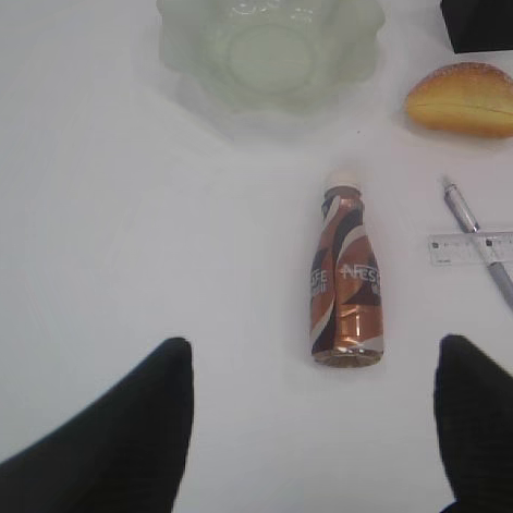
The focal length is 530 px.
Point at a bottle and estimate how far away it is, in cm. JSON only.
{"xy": [346, 278], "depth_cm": 41.3}
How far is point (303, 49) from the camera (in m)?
0.564
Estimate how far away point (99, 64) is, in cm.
54.0
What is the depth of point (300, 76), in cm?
55.1
